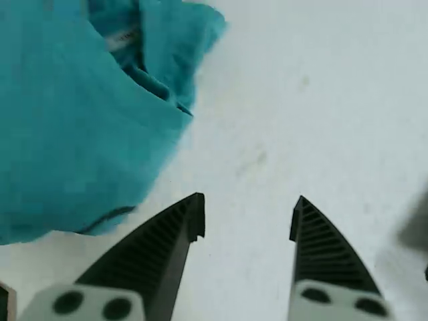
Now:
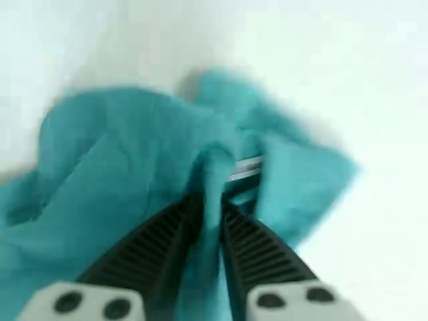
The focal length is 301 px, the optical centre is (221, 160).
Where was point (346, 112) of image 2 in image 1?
out of view
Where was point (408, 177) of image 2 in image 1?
[272, 25]
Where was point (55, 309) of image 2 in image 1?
on the gripper
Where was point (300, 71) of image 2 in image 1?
out of view
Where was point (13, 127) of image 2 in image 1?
out of view
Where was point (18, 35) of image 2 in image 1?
out of view
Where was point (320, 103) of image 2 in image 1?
out of view
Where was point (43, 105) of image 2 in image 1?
out of view
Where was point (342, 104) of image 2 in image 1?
out of view
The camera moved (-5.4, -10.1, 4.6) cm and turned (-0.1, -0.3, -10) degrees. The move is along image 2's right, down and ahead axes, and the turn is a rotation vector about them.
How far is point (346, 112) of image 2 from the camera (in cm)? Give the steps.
Same point in image 1: out of view, so can't triangulate
Estimated depth ~ 17.3 cm
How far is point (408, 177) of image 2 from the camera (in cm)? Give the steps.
Same point in image 1: (272, 25)
Lens distortion: small
Corrected for the turn = (272, 25) rotated by (0.1, 0.3, 10) degrees = (296, 35)
Parallax in y = 35 - 177 = -142 px
Pixels from centre = 35 - 160 = -125 px
Depth = (focal length * move down - pixels from centre * move ahead) / parallax = (301 * (-10.1) - (-125) * 4.6) / (-142) = (-3040.1 - (-575)) / (-142) = -2465.1 / (-142) = 17.4 cm
